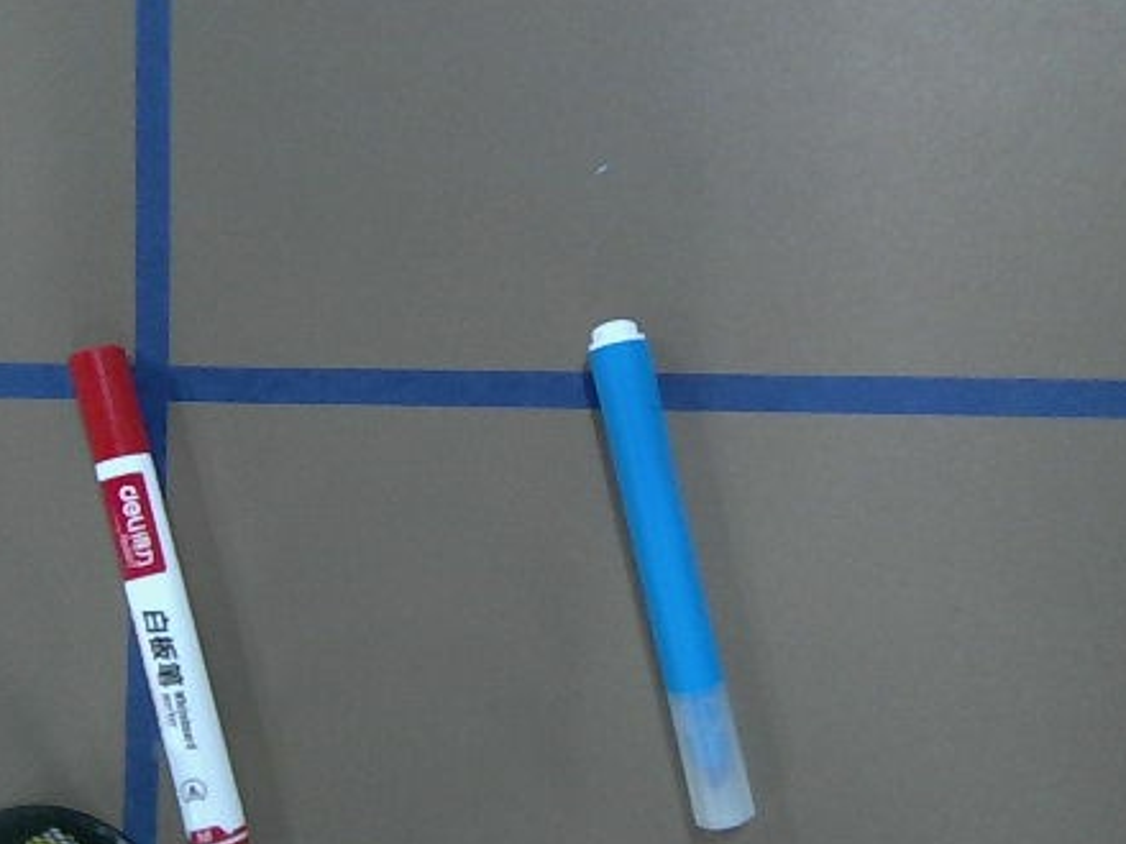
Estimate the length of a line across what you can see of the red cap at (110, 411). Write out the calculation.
True size ≈ 2.9 cm
Endpoints: (95, 349), (121, 454)
Size in the image = √((121 − 95)² + (454 − 349)²) = 108 px
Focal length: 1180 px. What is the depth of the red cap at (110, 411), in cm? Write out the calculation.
Distance from the camera = focal length × true size / size in the image = 1180 × 2.9 / 108 = 31.7 cm
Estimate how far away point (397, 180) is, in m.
0.317
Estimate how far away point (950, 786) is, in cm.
30.1
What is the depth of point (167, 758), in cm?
32.1
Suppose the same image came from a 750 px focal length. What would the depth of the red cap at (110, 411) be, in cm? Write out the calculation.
Distance from the camera = focal length × true size / size in the image = 750 × 2.9 / 108 = 20.1 cm
